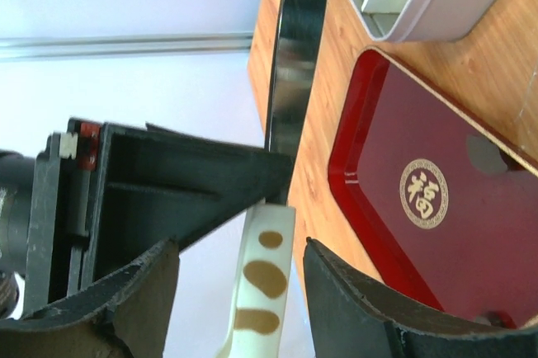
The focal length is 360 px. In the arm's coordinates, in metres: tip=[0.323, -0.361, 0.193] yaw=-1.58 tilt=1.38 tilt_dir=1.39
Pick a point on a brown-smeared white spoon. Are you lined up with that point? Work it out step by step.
Brown-smeared white spoon: at (256, 322)
Going straight down, the gripper lands at: (241, 242)
Offset right in the image: about 0.011 m
Offset up in the image: about -0.046 m
Image right, in the arm's axes = (cos(yaw), sin(yaw)) = (cos(-1.58), sin(-1.58)) = (-0.009, -1.000)
Image up, in the arm's axes = (-sin(yaw), cos(yaw)) = (1.000, -0.009)
Move = offset right * image right + offset up * image up = 0.011 * (-0.009, -1.000) + (-0.046) * (1.000, -0.009) = (-0.046, -0.011) m
Target = tip + move = (0.323, -0.361) + (-0.046, -0.011) = (0.277, -0.372) m
Distance to move = sqrt((-0.046)^2 + (-0.011)^2) = 0.047 m
Lined up (within 0.02 m)? 0.047 >= 0.02, so no
